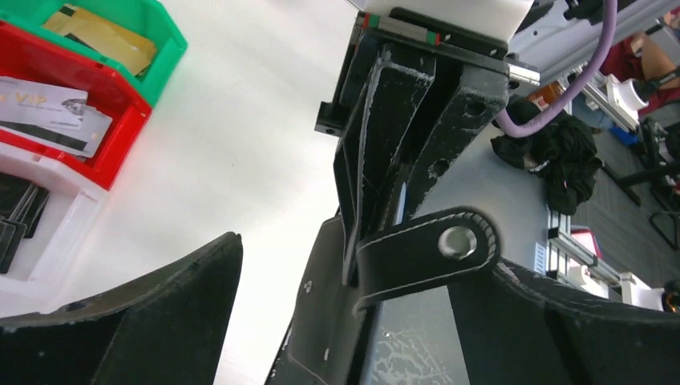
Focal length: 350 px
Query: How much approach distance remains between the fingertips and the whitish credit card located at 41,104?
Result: 24.4 cm.
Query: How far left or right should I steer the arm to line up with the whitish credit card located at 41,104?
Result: Left 33.8 cm.
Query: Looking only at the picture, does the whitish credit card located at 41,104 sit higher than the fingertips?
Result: Yes.
